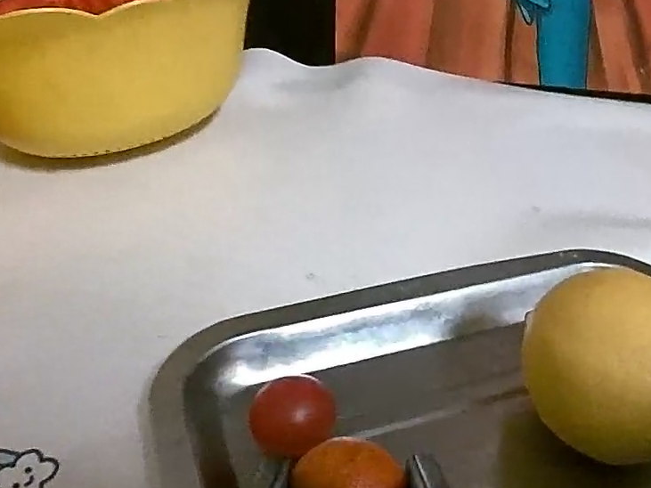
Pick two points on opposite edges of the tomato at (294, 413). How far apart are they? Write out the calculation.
True size ≈ 2.6 cm
Edge pixels: (253, 440), (329, 391)
Size in pixels = √((329 − 253)² + (440 − 391)²) = 90 px
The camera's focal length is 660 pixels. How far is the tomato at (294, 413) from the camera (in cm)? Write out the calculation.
Distance from the camera = focal length × true size / size in pixels = 660 × 2.6 / 90 = 19.1 cm
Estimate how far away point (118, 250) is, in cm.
28.6
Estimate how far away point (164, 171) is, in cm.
34.7
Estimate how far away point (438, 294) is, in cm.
23.9
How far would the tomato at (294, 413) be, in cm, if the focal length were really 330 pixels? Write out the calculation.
Distance from the camera = focal length × true size / size in pixels = 330 × 2.6 / 90 = 9.5 cm
